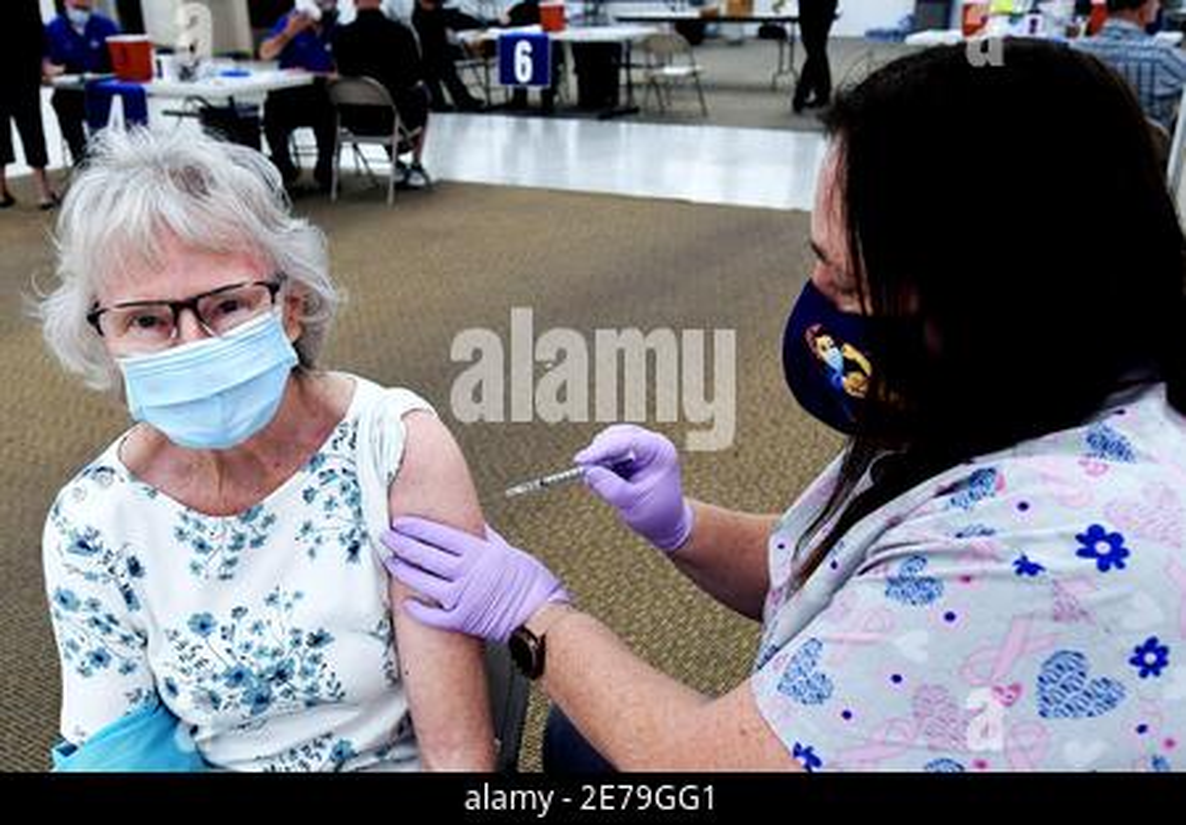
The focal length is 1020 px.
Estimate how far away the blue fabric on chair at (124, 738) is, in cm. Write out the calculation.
Edge pixels: (51, 764), (206, 762)
Physical size ≈ 17.4 cm
Size in pixels = √((206 − 51)² + (764 − 762)²) = 155 px
Distance from the camera = focal length × physical size / size in pixels = 1020 × 17.4 / 155 = 114.5 cm
